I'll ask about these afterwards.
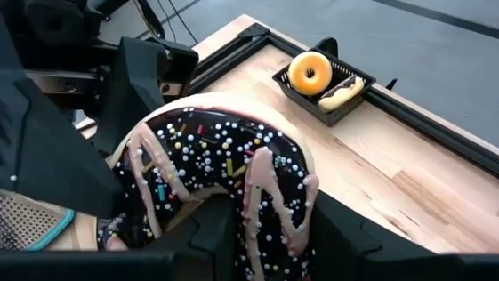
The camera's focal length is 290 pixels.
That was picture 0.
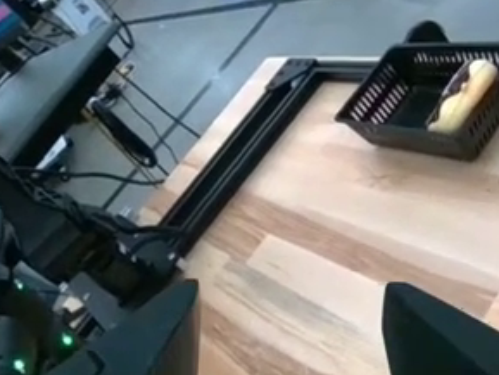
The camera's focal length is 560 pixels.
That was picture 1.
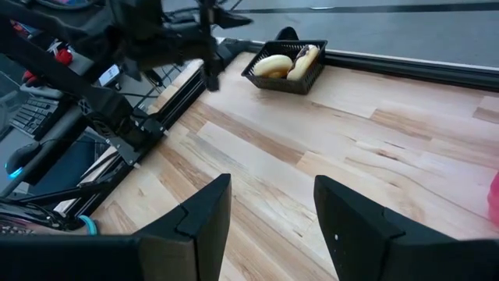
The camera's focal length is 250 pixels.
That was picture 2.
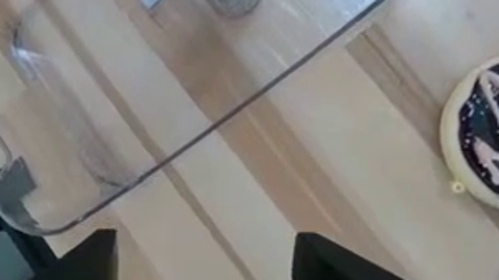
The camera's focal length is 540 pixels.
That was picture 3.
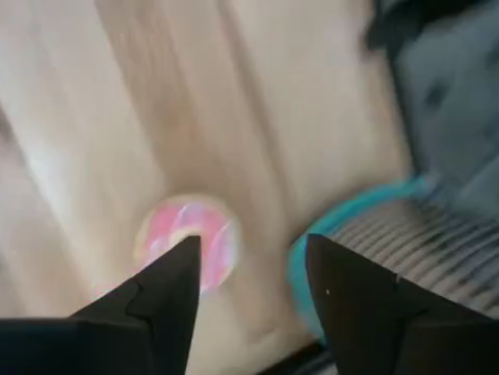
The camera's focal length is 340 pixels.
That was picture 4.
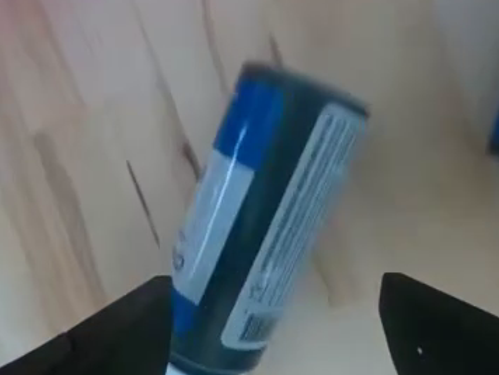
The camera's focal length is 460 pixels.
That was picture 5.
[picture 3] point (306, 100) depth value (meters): 0.34
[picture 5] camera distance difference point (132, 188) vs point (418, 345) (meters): 0.07
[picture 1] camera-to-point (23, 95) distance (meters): 1.19
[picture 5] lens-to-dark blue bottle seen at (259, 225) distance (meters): 0.11
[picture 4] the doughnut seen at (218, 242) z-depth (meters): 0.27
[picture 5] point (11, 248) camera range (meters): 0.16
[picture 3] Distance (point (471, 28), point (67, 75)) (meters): 0.25
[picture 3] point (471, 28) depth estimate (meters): 0.33
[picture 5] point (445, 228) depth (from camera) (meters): 0.14
